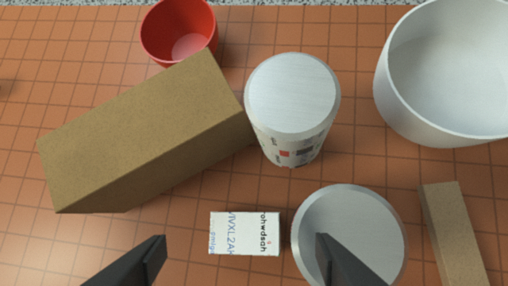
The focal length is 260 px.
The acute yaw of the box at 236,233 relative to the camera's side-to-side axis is 1°.
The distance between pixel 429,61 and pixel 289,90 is 21 centimetres.
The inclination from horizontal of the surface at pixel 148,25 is 86°.
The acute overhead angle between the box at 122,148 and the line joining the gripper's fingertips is 27°.
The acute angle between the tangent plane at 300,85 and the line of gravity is 90°.
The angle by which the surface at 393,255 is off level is 0°.
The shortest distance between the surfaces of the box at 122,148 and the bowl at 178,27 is 3 centimetres.
